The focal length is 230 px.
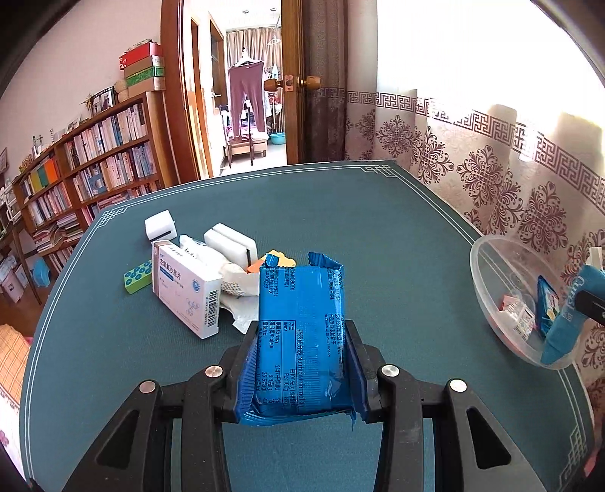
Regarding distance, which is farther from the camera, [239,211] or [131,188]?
[131,188]

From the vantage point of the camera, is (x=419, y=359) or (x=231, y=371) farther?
(x=419, y=359)

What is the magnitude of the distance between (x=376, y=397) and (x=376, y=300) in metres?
0.176

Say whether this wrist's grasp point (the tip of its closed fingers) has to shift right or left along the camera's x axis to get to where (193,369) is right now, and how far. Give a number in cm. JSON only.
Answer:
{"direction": "left", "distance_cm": 10.2}

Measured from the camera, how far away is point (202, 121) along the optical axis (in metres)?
1.950

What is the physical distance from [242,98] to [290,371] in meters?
2.854

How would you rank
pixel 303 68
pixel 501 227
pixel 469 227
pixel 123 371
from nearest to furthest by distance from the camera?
1. pixel 123 371
2. pixel 501 227
3. pixel 469 227
4. pixel 303 68

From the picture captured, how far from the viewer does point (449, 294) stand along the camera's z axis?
9.41 inches

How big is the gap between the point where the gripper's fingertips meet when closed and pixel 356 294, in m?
0.127

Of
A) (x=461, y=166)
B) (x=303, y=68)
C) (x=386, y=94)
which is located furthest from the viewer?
(x=303, y=68)

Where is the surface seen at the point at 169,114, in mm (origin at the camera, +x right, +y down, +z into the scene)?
(-819, -923, 1020)

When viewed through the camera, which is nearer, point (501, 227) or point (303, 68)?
point (501, 227)

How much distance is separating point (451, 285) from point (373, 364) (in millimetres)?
226

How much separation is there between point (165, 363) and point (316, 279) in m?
0.176

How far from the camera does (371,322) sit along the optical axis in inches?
8.62

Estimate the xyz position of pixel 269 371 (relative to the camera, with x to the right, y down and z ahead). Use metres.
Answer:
(-0.016, 0.047, 0.097)

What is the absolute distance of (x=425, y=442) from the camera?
0.129 m

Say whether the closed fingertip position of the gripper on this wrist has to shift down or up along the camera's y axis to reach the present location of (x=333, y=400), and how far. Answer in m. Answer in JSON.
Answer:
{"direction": "down", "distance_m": 0.025}

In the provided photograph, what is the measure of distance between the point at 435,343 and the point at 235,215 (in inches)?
13.04

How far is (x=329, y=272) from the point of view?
125 mm

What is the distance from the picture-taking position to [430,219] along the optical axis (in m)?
0.353

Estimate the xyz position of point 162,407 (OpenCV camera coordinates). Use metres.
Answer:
(-0.052, 0.051, 0.062)

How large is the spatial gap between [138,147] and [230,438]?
4.902ft

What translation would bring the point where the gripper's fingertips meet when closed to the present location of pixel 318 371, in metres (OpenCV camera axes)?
(0.006, 0.013, -0.033)

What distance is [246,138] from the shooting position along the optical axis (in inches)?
110.26

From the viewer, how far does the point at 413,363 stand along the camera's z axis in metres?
0.184

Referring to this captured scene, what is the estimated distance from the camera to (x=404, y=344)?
19.9 centimetres
